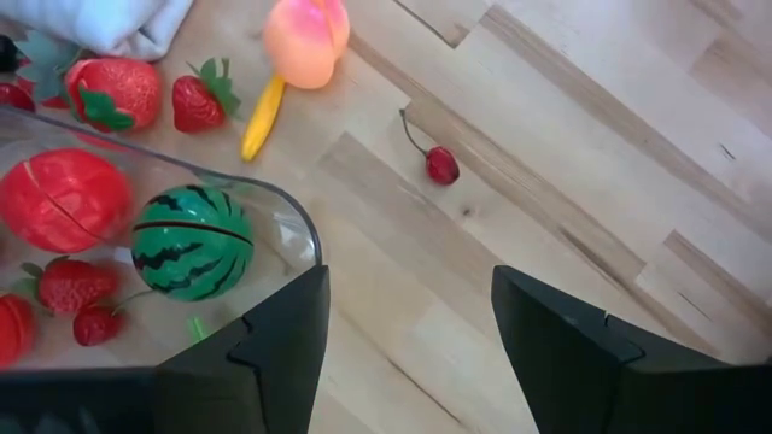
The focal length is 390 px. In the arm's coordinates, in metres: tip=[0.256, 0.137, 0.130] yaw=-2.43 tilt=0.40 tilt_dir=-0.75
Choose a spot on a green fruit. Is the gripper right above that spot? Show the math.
Green fruit: pixel (191, 252)
Where the gripper would land: (411, 253)
Error right in the image ~ -0.107 m
Error up in the image ~ 0.003 m
Image right, in the arm's axes = (cos(yaw), sin(yaw)) = (cos(-2.43), sin(-2.43)) = (-0.757, -0.653)
Image up, in the arm's axes = (-sin(yaw), cos(yaw)) = (0.653, -0.757)
Move = error right * image right + error up * image up = -0.107 * (-0.757, -0.653) + 0.003 * (0.653, -0.757) = (0.083, 0.068) m
Goal = tip + move = (0.256, 0.137) + (0.083, 0.068) = (0.339, 0.205) m
Length of the move = sqrt(0.083**2 + 0.068**2) = 0.107 m
Lined up (within 0.02 m)? 0.107 >= 0.02, so no
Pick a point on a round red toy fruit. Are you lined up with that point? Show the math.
Round red toy fruit: pixel (65, 191)
Where the gripper would land: (411, 253)
Error right in the image ~ -0.175 m
Error up in the image ~ 0.032 m
Image right, in the arm's axes = (cos(yaw), sin(yaw)) = (cos(-2.43), sin(-2.43)) = (-0.757, -0.653)
Image up, in the arm's axes = (-sin(yaw), cos(yaw)) = (0.653, -0.757)
Move = error right * image right + error up * image up = -0.175 * (-0.757, -0.653) + 0.032 * (0.653, -0.757) = (0.153, 0.090) m
Goal = tip + move = (0.256, 0.137) + (0.153, 0.090) = (0.409, 0.227) m
Length of the move = sqrt(0.153**2 + 0.090**2) = 0.178 m
Lined up (within 0.02 m)? 0.178 >= 0.02, so no
